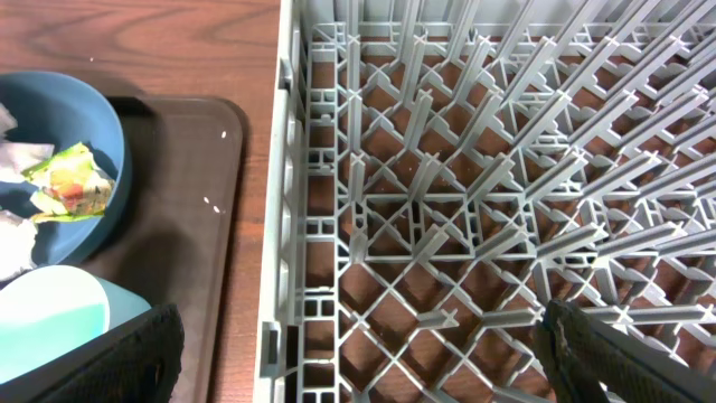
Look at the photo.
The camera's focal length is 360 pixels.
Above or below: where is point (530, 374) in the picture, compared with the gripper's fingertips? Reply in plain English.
Point (530, 374) appears below the gripper's fingertips in the picture.
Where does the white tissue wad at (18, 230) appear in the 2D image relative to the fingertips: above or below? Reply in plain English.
The white tissue wad at (18, 230) appears above the fingertips in the 2D image.
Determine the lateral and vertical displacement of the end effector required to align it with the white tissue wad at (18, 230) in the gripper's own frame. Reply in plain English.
Move 275 millimeters to the left and 73 millimeters down.
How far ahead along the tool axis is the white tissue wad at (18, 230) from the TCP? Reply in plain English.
182 millimeters from the fingertips.
